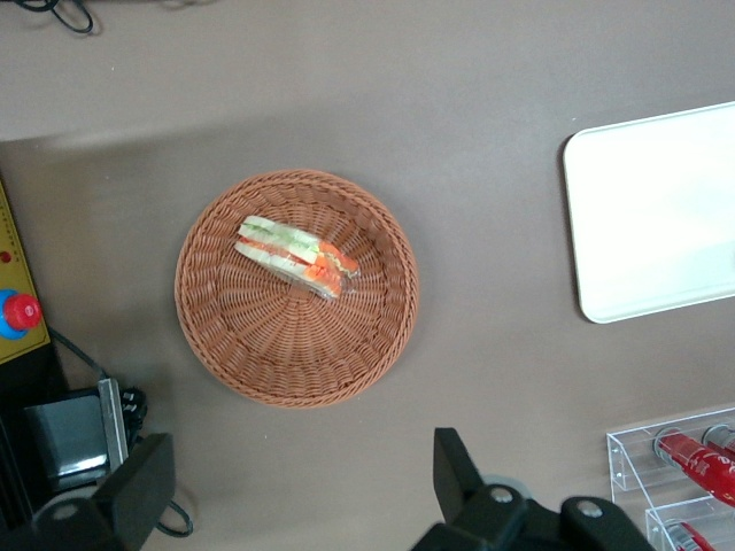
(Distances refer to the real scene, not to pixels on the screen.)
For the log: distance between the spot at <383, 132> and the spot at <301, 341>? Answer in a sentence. The vector from the spot at <383, 132> to the spot at <301, 341> has a length of 0.290m.
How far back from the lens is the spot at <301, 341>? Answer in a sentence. From the viewpoint of this photo, the spot at <301, 341> is 0.589m away.
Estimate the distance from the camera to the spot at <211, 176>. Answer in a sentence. From where the picture was taken, the spot at <211, 176> is about 0.560m away.
